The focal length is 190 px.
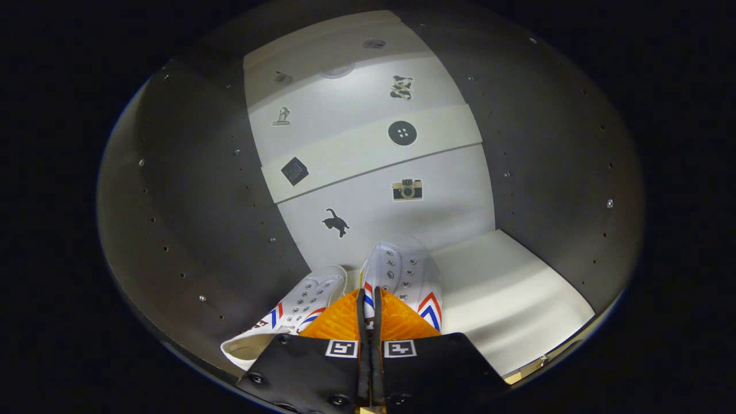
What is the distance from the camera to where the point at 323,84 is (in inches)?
8.36

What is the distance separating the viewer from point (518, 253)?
18.5 centimetres

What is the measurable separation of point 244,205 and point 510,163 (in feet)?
1.12

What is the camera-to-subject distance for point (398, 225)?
10.64 inches

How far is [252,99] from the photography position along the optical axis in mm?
217

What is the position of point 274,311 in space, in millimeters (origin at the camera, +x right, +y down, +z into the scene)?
(-109, 123, 161)

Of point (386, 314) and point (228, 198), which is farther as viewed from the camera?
point (228, 198)

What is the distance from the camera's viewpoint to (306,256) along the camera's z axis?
297mm

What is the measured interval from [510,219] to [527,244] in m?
0.05

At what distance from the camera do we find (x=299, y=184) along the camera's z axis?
258 millimetres

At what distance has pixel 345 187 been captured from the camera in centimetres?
25.6

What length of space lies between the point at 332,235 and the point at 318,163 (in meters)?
0.12

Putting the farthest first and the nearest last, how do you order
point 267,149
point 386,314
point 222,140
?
point 267,149 > point 222,140 > point 386,314

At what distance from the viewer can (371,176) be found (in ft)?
0.82

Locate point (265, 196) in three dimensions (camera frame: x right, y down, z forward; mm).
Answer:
(-162, -30, 250)

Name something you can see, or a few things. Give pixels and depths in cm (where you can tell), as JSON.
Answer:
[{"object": "cat", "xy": [336, 222], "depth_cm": 27.3}, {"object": "open shoe cabinet", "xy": [506, 293]}, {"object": "button", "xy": [402, 133], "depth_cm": 23.0}]

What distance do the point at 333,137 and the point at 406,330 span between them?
25.9 cm

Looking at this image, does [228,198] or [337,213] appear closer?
[228,198]
